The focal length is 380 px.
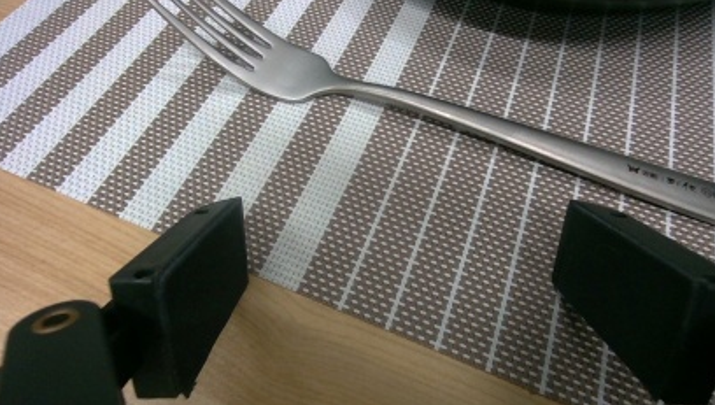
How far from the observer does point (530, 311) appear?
3.76 inches

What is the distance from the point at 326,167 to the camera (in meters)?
0.115

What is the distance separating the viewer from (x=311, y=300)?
0.320 feet

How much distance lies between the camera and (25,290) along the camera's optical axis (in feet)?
0.329

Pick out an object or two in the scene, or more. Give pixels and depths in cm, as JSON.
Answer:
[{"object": "fork", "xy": [481, 113], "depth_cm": 11.8}, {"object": "striped mat", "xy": [360, 211], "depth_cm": 10.9}]

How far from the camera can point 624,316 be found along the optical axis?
69 millimetres

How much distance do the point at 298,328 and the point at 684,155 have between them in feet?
0.417

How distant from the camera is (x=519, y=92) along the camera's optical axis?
129 millimetres

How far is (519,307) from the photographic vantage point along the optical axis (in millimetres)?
96

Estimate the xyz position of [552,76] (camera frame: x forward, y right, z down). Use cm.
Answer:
(13.2, 6.8, -4.4)

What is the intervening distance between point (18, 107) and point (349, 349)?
0.135 metres

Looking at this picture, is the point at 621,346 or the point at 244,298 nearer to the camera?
the point at 621,346

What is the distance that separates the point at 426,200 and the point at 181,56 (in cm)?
10.2

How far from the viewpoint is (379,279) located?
0.100 meters

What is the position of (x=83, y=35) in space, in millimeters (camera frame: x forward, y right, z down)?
(143, -103, -62)

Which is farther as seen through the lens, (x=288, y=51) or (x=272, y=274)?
(x=288, y=51)

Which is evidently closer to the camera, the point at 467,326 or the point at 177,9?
the point at 467,326

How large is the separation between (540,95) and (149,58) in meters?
0.138
